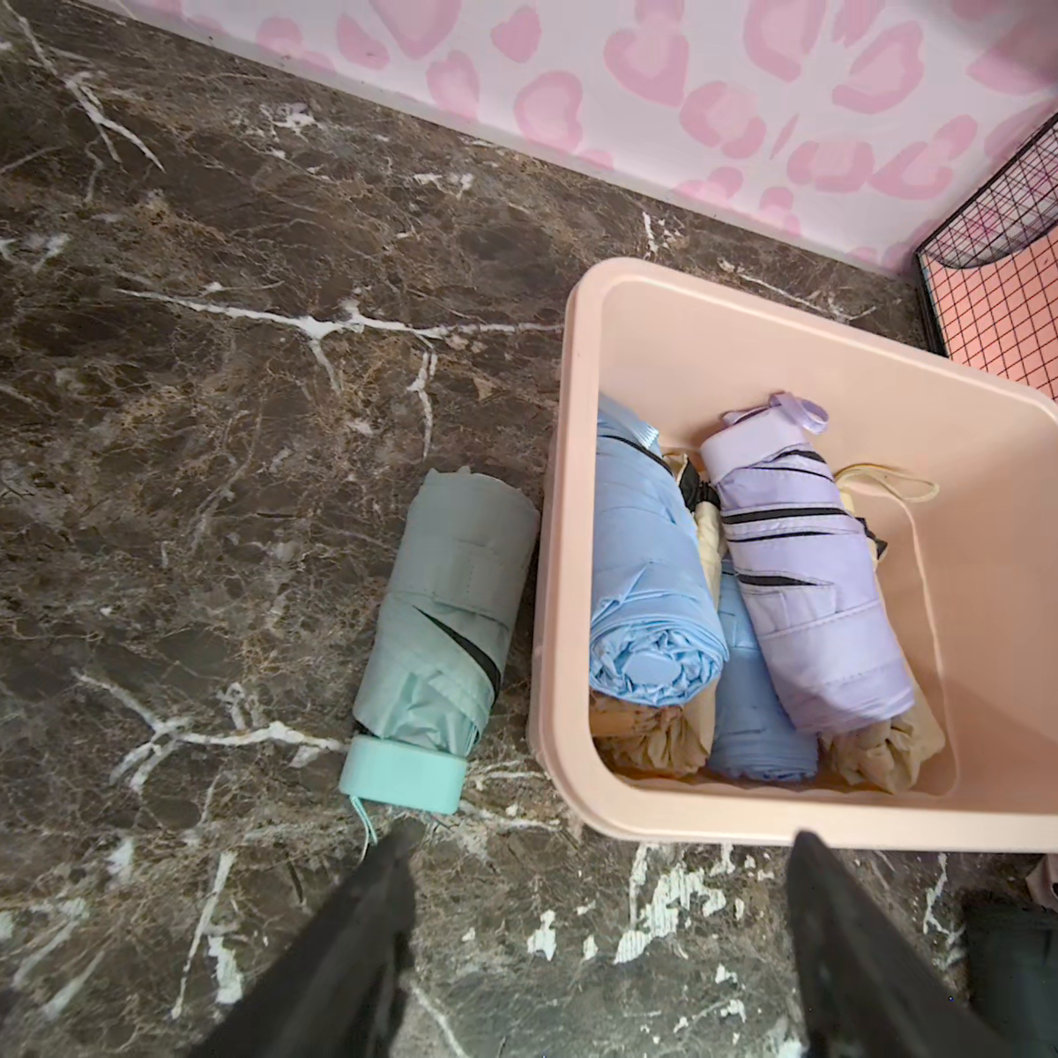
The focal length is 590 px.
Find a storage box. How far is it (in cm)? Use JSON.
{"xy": [1055, 769], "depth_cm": 29.8}
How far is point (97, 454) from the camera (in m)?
0.30
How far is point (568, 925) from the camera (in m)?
0.29
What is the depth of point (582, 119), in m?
0.47
